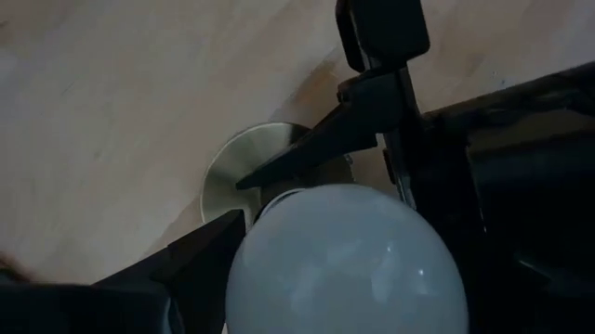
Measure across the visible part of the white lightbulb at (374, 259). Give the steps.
Physical size ≈ 5.1 cm
Edges: (234, 259), (452, 259)
Size in pixels = 452 - 234 = 218 px
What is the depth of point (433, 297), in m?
0.062
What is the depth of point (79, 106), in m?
0.184
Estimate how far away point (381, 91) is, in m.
0.130
